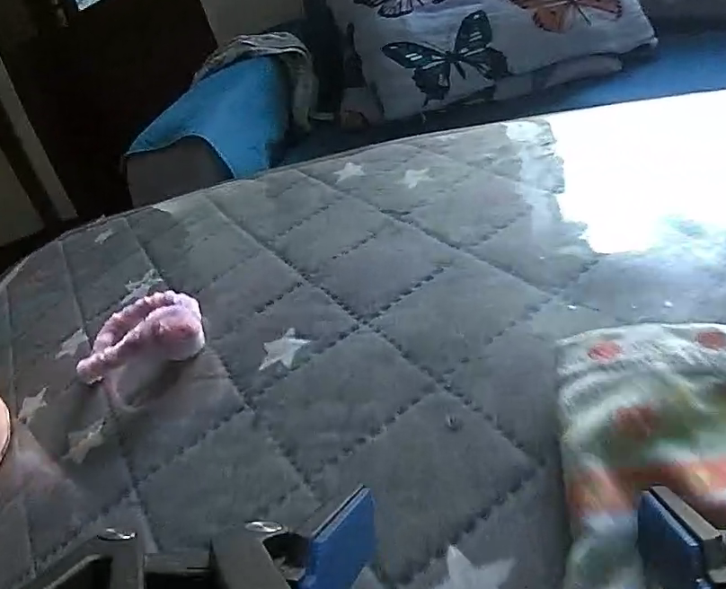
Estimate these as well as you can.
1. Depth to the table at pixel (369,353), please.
It's 25.0 centimeters away.
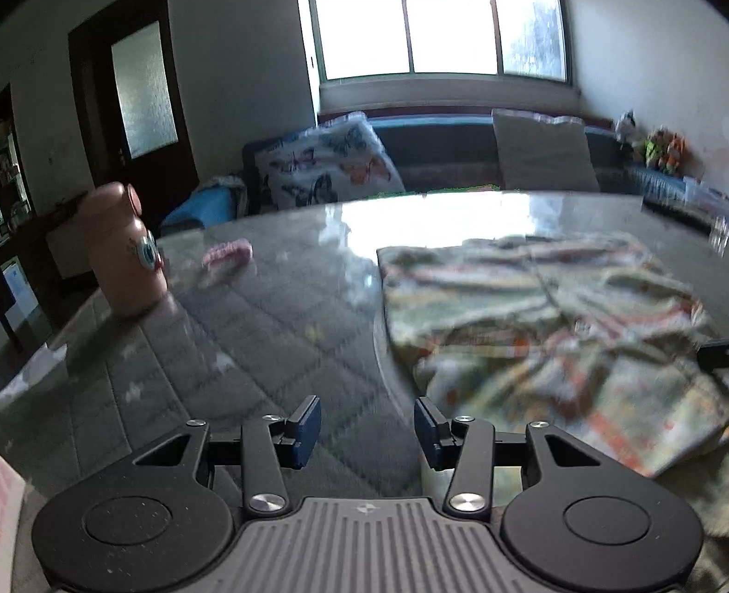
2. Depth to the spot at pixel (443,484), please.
It's 15.5 centimeters away.
